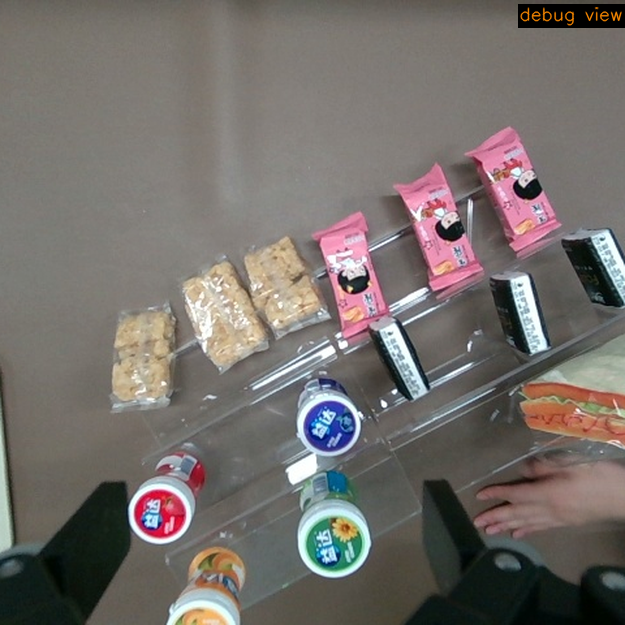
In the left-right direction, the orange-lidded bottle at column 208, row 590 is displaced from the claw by 72 mm left.
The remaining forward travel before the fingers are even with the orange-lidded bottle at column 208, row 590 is 213 mm.
